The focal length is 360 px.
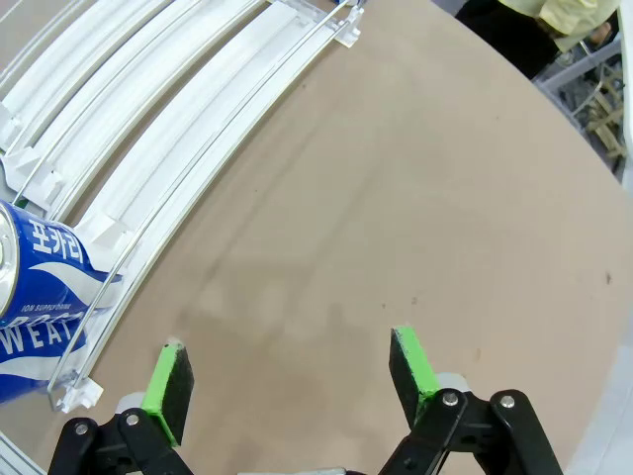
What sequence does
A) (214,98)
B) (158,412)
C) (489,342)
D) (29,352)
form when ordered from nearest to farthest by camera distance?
(158,412), (29,352), (214,98), (489,342)

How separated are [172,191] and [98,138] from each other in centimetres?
7.7

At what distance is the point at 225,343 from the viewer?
0.236 meters

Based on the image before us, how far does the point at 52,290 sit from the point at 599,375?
0.502 m

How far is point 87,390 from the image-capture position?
203 millimetres

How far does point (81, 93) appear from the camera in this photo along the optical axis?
8.93 inches

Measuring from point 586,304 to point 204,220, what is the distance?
15.39 inches

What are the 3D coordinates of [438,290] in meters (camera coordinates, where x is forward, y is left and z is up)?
(0.275, -0.097, -0.036)

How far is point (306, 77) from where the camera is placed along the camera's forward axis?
277 millimetres

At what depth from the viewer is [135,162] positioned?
23.2 cm

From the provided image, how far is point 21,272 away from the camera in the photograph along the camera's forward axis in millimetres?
97

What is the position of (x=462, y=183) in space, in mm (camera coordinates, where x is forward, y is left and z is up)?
(295, -127, 54)

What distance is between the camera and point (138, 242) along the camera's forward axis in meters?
0.224

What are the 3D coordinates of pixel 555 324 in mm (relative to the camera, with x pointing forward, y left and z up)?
(300, -239, -79)

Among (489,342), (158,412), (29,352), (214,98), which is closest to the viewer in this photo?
(158,412)

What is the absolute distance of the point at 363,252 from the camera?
266mm

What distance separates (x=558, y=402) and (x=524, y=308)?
121 millimetres

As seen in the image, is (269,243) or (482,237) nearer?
(269,243)

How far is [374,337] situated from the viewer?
0.849 feet

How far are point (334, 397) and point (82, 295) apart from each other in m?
0.182

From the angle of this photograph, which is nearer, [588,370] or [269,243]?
[269,243]

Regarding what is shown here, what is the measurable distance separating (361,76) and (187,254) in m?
0.206

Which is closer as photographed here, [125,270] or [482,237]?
[125,270]
